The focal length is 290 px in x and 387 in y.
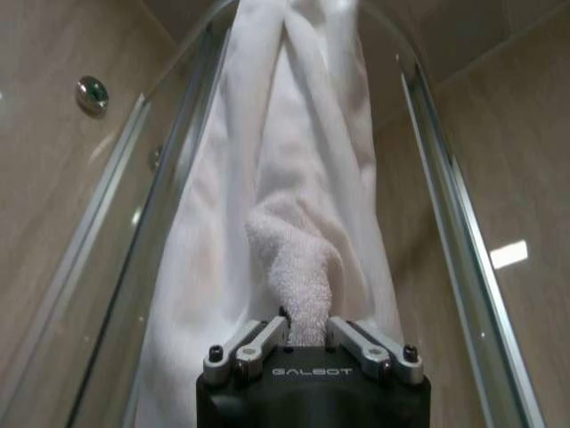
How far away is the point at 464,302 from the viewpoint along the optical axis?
0.51m

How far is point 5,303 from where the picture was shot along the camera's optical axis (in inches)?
26.10

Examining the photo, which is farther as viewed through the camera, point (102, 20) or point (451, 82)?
point (451, 82)

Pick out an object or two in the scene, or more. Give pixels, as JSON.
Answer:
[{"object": "towel", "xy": [303, 197]}]

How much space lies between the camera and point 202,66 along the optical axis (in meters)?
0.77

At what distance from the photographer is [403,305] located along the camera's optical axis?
3.411ft

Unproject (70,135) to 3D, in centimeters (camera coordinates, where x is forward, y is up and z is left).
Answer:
(86.2, 18.2, 65.1)

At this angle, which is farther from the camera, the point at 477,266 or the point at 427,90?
the point at 427,90

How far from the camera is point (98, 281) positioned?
2.541 feet

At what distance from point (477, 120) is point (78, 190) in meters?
1.40

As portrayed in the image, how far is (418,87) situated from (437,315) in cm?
55.0

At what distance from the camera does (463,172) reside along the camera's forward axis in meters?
1.06

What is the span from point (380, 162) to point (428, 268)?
472mm

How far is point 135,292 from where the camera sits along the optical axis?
0.47 metres

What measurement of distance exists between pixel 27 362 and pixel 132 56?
84.2cm

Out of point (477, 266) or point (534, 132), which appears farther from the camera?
point (534, 132)

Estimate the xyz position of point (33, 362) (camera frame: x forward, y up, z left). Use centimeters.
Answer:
(63.9, -24.0, 56.5)

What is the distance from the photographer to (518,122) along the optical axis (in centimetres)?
102.4
